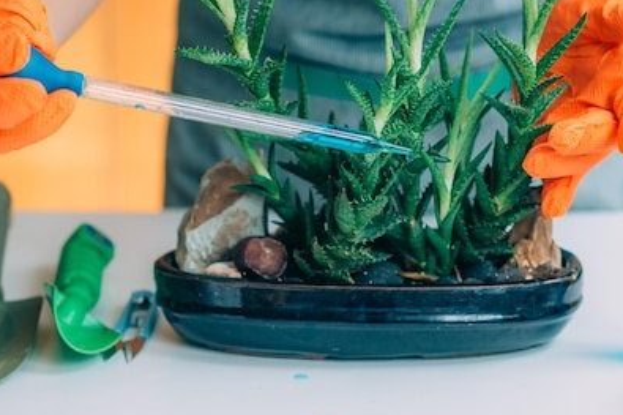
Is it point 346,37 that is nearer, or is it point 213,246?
point 213,246

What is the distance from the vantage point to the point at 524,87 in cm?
89

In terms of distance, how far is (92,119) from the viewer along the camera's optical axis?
9.62 ft

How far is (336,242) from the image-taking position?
891 millimetres

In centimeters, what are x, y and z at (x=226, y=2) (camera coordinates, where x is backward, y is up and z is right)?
(-89, 16, -6)

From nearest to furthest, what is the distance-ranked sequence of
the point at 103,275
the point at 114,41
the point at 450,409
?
the point at 450,409 < the point at 103,275 < the point at 114,41

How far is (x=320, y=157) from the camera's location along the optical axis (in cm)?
91

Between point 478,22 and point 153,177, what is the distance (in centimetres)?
187

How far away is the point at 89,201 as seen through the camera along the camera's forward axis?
2.96 meters

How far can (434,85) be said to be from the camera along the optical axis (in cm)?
88

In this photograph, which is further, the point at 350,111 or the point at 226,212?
the point at 350,111

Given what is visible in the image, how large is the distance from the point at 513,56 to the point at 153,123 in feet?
7.39

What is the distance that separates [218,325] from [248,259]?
0.06 m

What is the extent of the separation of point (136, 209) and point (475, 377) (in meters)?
2.27

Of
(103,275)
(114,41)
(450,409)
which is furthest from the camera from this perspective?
(114,41)

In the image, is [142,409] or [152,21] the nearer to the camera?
[142,409]

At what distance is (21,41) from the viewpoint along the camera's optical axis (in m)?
0.80

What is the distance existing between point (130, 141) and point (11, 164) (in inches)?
12.2

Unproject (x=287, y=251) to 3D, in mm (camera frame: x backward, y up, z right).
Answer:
(-928, -35, -19)

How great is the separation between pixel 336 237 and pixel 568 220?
1.59 ft

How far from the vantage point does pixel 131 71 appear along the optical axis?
9.47 ft

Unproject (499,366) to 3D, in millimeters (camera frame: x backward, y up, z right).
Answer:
(-902, -122, 144)

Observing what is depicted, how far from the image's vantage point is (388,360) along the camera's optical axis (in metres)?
0.91
